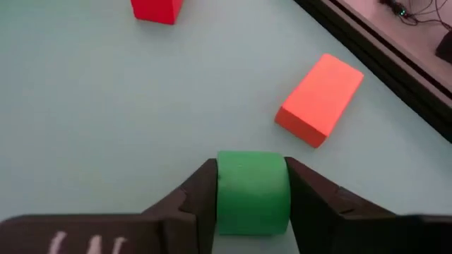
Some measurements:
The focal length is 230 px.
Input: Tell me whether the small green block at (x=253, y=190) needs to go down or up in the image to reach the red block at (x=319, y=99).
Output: up
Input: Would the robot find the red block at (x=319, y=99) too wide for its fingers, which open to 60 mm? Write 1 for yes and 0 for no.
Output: 0
